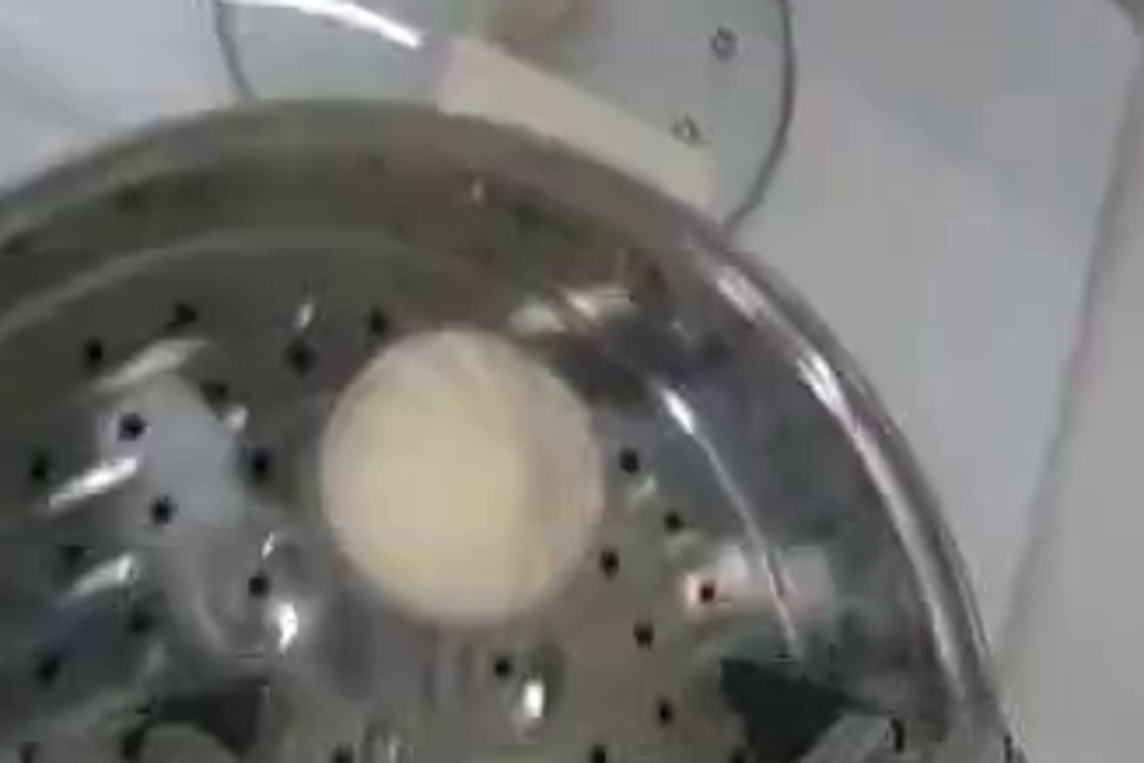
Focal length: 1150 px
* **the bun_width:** 71 millimeters
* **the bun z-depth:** 269 millimeters
